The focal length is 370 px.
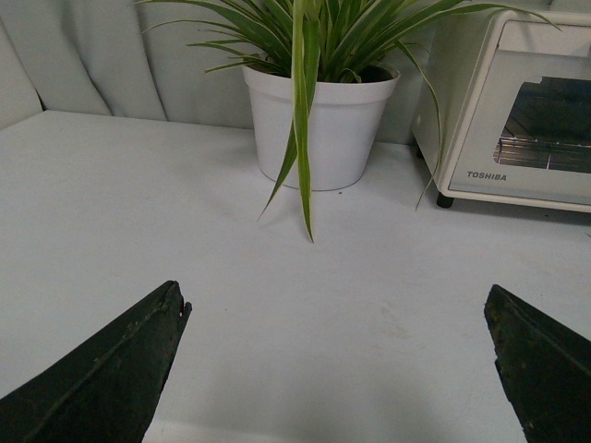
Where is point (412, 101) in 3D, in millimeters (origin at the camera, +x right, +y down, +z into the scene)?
(172, -183, 538)

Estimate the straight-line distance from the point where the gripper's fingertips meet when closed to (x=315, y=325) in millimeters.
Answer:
185

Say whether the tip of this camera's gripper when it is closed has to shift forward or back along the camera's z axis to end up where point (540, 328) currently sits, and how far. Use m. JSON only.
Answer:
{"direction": "back", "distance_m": 0.022}

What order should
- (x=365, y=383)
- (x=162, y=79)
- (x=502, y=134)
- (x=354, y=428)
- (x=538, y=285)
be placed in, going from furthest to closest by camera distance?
(x=162, y=79) > (x=502, y=134) > (x=538, y=285) > (x=365, y=383) > (x=354, y=428)

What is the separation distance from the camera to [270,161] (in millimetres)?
453

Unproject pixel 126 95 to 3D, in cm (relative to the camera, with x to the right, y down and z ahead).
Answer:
(-27.4, -21.4, 59.5)

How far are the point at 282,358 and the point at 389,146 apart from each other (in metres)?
0.429

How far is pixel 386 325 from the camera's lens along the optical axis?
28.3 cm

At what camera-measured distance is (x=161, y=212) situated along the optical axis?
39.7 centimetres

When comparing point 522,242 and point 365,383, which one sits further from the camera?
point 522,242

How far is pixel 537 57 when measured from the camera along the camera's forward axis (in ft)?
1.044

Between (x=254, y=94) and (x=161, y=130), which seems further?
(x=161, y=130)

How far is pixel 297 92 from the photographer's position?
311 mm

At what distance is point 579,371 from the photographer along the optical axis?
69 millimetres

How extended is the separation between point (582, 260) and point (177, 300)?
1.399ft

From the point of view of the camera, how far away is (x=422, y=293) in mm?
314

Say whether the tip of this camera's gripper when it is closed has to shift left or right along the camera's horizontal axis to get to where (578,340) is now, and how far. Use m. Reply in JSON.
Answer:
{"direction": "right", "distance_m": 0.049}

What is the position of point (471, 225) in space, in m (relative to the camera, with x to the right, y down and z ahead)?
(0.198, -0.001, 0.411)

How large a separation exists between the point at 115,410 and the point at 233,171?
0.437 m

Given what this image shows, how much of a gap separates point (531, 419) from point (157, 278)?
28.6 centimetres

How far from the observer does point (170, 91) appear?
0.585 metres

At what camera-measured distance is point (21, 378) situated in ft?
0.746

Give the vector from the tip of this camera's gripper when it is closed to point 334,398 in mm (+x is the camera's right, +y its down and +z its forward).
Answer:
(15, 89, 128)

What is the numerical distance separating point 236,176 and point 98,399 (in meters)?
0.426

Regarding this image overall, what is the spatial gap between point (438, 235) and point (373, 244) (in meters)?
0.076

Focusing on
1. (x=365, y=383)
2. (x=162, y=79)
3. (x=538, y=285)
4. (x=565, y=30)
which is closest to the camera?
(x=365, y=383)
